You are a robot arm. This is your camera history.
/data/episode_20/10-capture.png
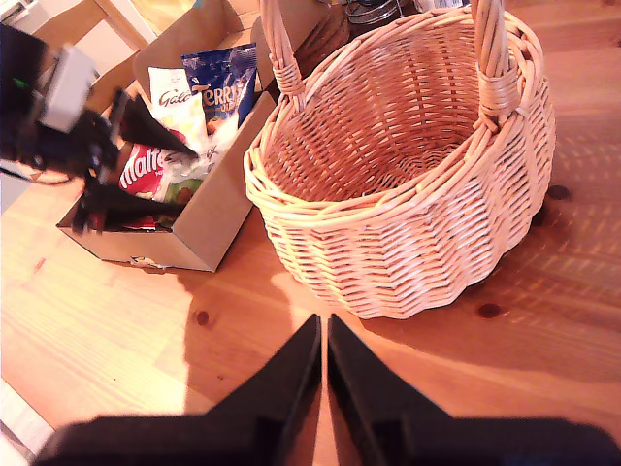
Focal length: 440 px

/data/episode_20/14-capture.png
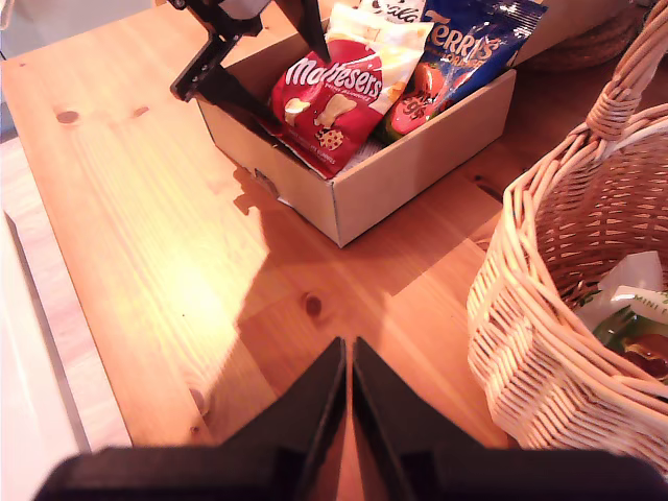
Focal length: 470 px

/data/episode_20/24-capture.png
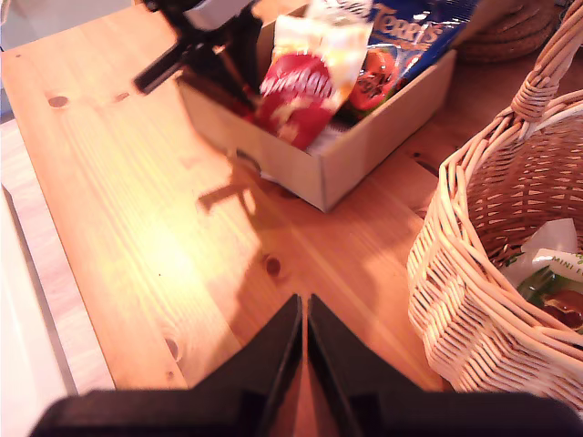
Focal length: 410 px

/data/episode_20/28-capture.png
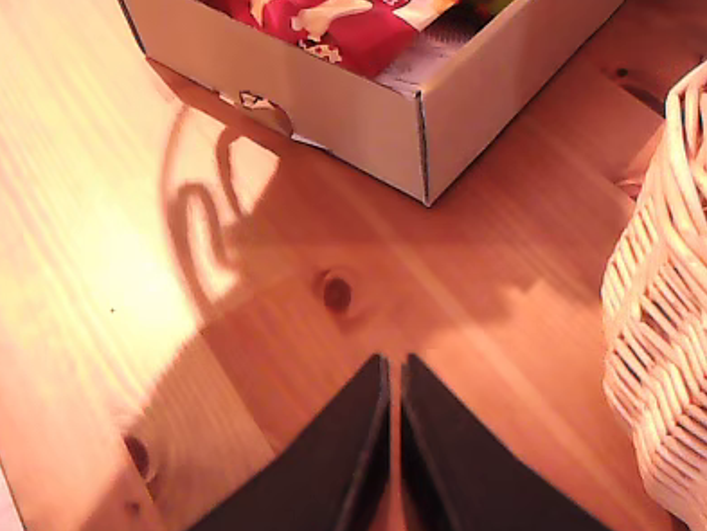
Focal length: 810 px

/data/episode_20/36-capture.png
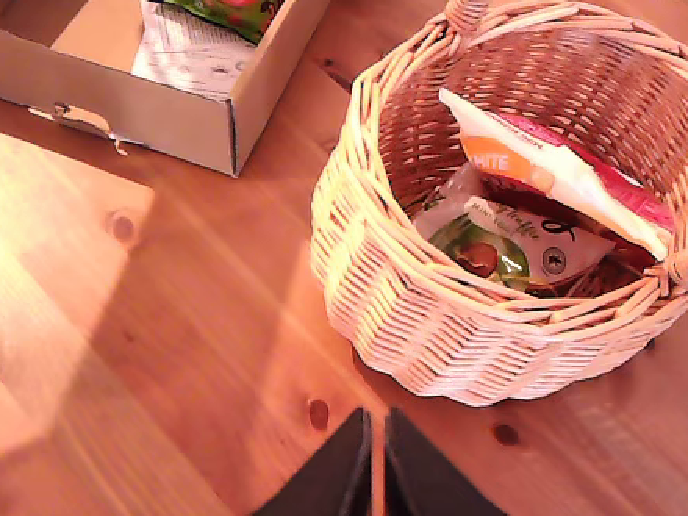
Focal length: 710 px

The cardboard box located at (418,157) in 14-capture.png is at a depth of 14.6 inches.
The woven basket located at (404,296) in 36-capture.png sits 11.9 inches from the camera.
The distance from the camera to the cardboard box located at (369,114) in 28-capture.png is 13.3 inches.
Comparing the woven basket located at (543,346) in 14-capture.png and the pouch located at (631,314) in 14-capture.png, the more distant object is the pouch.
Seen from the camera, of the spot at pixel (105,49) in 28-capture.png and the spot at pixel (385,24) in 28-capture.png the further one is the spot at pixel (105,49) in 28-capture.png.
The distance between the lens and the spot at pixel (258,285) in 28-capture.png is 14.0 inches.
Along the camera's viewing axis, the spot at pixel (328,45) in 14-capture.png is 17.7 inches out.
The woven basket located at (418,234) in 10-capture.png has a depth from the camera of 9.6 inches.
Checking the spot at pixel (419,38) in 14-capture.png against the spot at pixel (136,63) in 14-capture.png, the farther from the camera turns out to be the spot at pixel (136,63) in 14-capture.png.
